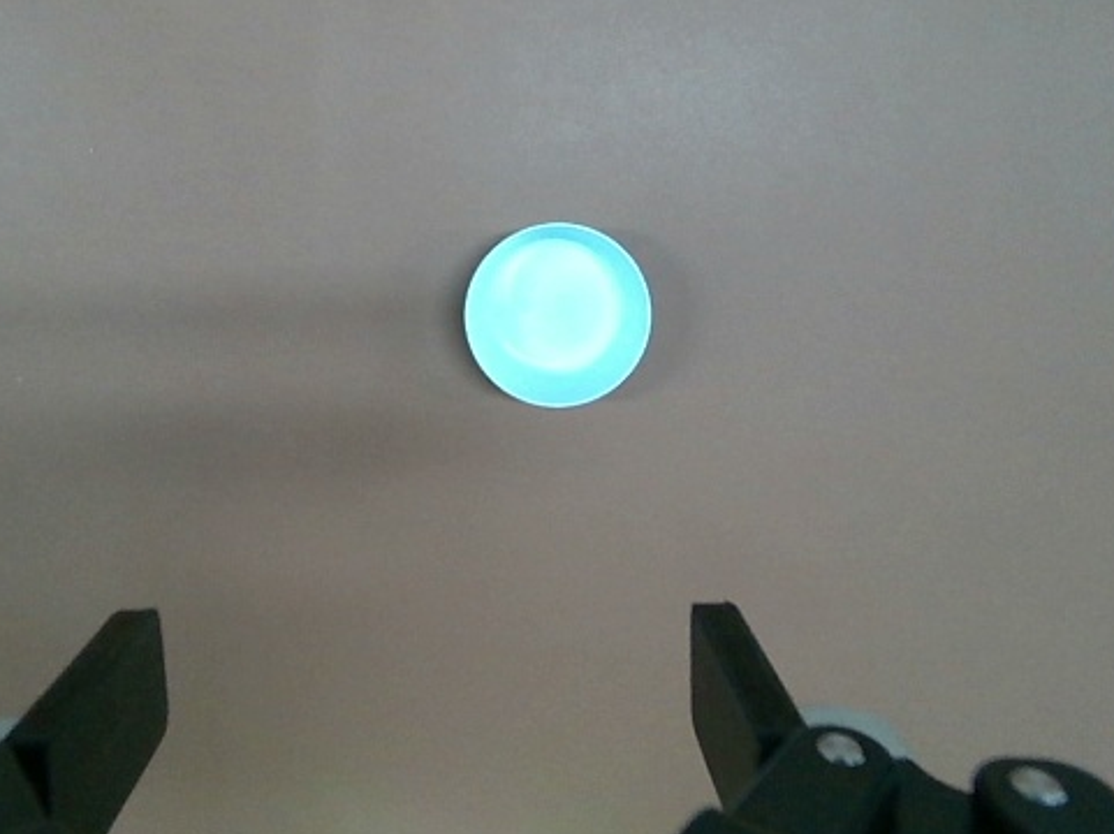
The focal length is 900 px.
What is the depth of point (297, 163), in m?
0.612
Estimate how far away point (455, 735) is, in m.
0.666
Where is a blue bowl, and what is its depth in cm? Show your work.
Location: (557, 297)
Endpoints: (464, 315), (649, 315)
Size in pixels = 649 - 464 = 185 px
Real size: about 12.3 cm
Depth = focal length * real size / size in pixels = 900 * 12.3 / 185 = 59.8 cm
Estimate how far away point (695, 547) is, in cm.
64.1
